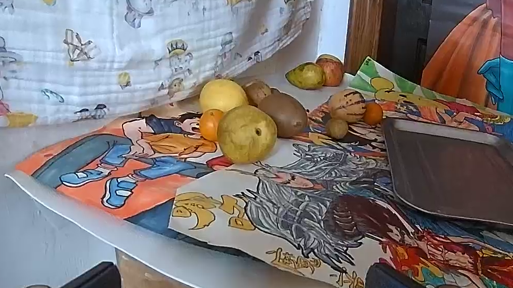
To slide the girl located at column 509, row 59 to the horizontal centre of the photo, which way should it move, left or right? -> Left
Looking from the bottom of the picture upward, is the brown kiwi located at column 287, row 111 seen earlier than the girl? -> Yes
Would you be wrong to say the girl is in neither the centre nor the right of the picture? -> Yes
With fake shallow focus locked on the nearest part of the scene, which of the brown kiwi or the girl would look softer? -> The girl
Compared with the girl, does the brown kiwi need the focus ring turned more toward infinity? -> No
Is the dark metal tray located at column 460, row 174 most distant from the left or right edge of the photo? -> Left
